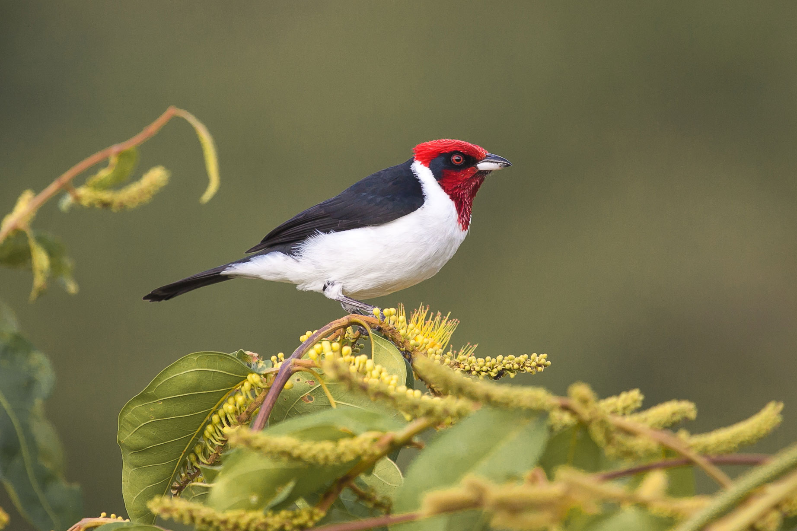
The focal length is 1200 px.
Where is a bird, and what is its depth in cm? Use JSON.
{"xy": [370, 231], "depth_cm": 48.0}
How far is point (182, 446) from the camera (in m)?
0.251
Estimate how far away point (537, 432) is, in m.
0.193
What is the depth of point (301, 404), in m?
0.257
